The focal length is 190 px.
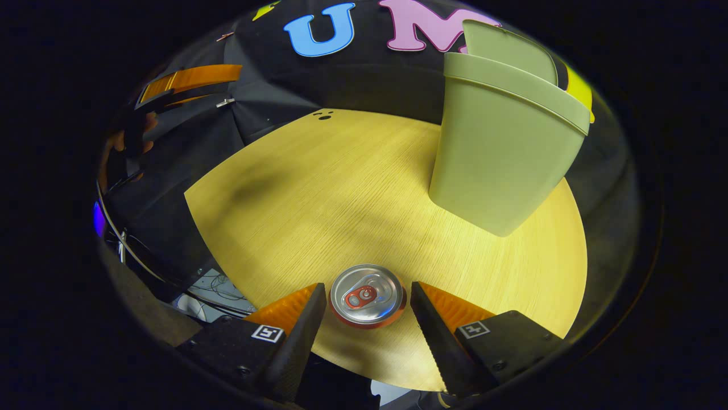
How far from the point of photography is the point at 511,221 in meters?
0.205

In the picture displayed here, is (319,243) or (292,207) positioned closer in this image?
(319,243)

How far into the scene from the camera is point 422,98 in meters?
0.474

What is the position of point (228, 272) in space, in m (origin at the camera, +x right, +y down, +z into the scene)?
(-0.222, 0.114, 0.217)

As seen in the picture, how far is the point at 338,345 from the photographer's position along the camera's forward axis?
151 millimetres

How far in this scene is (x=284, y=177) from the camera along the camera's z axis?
0.374 m

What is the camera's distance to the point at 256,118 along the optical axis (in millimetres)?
693

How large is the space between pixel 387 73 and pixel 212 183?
2.217 feet

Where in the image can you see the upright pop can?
(367, 295)

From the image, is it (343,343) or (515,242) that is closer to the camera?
(343,343)

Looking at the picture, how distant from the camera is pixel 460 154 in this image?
0.684 feet

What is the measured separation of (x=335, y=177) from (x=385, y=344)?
1.098 feet

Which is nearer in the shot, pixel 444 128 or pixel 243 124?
pixel 444 128

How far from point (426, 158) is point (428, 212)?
18.9cm

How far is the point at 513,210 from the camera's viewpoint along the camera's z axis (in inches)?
7.63

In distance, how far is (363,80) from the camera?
49.8 cm

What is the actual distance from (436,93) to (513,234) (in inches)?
19.69

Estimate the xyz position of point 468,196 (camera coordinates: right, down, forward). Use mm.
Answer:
(154, -24, 239)
